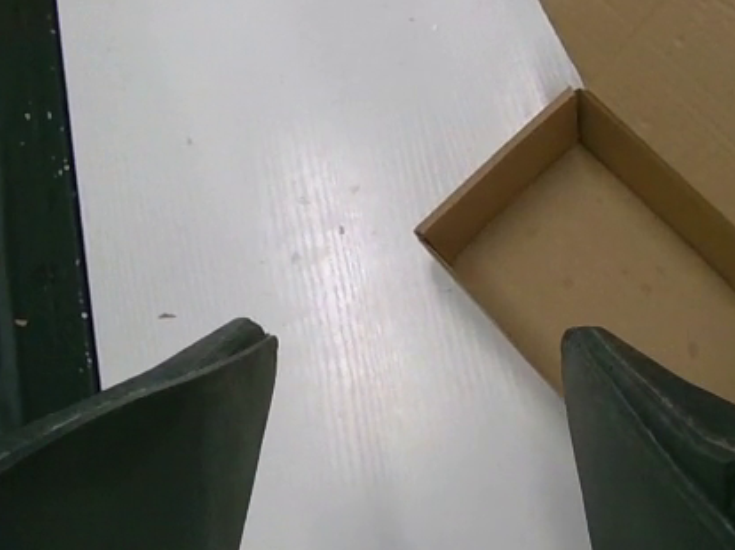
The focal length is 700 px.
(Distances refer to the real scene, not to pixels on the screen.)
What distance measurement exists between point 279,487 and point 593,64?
0.782 ft

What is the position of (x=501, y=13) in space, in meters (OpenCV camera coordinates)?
(0.069, -0.134, 0.348)

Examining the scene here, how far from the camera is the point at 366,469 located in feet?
1.079

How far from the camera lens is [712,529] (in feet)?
0.238

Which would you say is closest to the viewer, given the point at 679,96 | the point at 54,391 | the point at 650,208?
the point at 679,96

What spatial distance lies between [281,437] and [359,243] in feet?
0.331

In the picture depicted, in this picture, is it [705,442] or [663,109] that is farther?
[663,109]

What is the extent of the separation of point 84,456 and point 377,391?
26.0 centimetres

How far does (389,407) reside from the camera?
1.085 feet

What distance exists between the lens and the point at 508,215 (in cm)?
32.7

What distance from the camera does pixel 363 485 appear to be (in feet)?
1.076

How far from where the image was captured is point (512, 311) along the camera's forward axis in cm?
32.1

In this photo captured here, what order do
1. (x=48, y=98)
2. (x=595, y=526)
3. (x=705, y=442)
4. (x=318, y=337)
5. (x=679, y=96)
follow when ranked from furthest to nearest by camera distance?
(x=48, y=98), (x=318, y=337), (x=679, y=96), (x=595, y=526), (x=705, y=442)

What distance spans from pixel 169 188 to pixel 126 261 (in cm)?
4.5

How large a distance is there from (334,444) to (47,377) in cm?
16.3

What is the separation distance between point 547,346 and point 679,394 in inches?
8.69

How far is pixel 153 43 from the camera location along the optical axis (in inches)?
15.95

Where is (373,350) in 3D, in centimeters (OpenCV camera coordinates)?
(0.4, 3.6, 33.7)

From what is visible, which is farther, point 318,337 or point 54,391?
point 54,391

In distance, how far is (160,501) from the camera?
0.092m

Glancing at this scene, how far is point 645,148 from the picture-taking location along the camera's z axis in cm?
27.0

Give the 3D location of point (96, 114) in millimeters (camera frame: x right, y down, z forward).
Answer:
(-154, -92, 407)

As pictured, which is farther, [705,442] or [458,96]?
[458,96]
